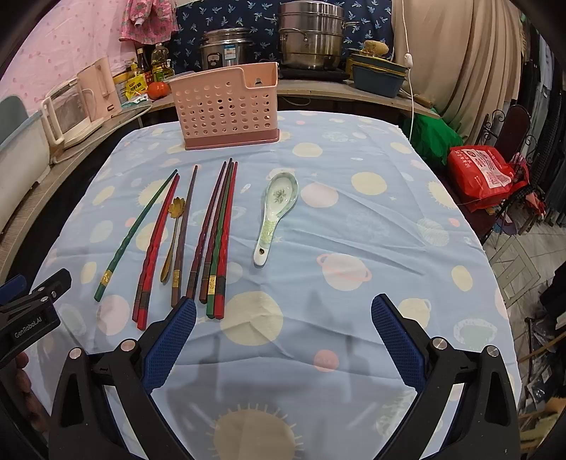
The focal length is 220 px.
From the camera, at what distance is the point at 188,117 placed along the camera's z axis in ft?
1.062

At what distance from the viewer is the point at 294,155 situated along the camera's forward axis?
337 mm

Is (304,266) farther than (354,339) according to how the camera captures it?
Yes

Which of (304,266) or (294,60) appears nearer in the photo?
(304,266)

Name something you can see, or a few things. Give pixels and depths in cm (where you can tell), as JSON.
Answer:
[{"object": "pink perforated utensil holder", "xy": [226, 107], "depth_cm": 31.2}, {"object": "rice cooker", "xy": [226, 48]}, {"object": "blue tablecloth", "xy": [353, 226], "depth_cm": 23.5}, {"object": "steel steamer pot", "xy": [311, 35]}]

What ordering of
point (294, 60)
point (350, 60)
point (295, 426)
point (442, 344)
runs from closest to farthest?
point (442, 344) < point (295, 426) < point (350, 60) < point (294, 60)

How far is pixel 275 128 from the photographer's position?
35.8 cm

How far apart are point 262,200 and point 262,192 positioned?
0.016 metres

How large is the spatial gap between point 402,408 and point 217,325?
0.558 ft

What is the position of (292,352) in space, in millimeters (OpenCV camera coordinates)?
(6, 89, 153)

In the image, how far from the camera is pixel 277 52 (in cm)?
89.4

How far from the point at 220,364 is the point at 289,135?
15.18 inches

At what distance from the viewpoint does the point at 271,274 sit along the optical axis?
20.0 cm

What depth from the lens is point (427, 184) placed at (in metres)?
0.295

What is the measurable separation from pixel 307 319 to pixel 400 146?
396 mm

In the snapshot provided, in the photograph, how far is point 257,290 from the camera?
18.9cm

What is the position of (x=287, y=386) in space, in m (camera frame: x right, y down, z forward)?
(0.002, 0.110, 0.136)

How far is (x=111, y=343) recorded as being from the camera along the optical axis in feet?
0.476
